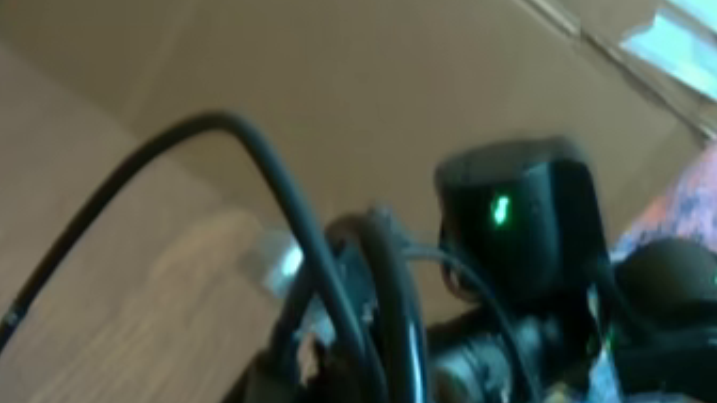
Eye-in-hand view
**Question:** please estimate depth for the spot at (x=523, y=378)
(in meters) Number only.
**Answer:** 0.304

**Question:** Given 0.3 m, is the spot at (x=73, y=389) nearer the camera than that?
**Answer:** no

**Question:** Tell me if the spot at (x=513, y=182) is nearer to the camera than 0.46 m.
**Answer:** yes

**Question:** Judging by depth only, is the spot at (x=632, y=344) nearer to the viewer than the spot at (x=3, y=284)?
**Answer:** yes

**Question:** Find the distance between the spot at (x=421, y=146) and the camera. (in meters) Number only.
**Answer:** 0.879

**Question:** Is the gap between the camera and the spot at (x=158, y=97) smaller than 2 m?
**Answer:** yes

